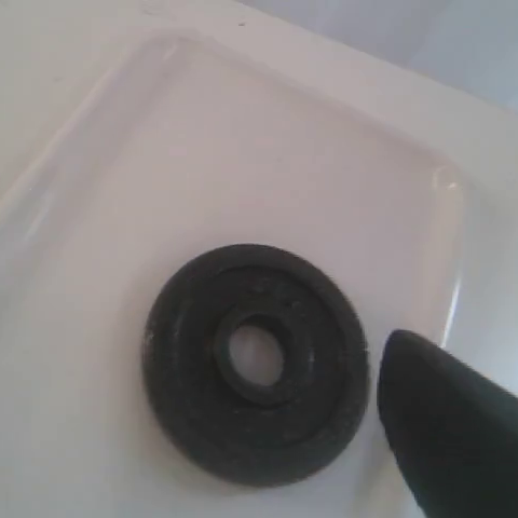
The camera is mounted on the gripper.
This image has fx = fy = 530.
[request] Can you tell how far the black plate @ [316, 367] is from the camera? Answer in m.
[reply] Around 0.210 m.
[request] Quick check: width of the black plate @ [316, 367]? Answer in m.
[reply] Around 0.089 m.
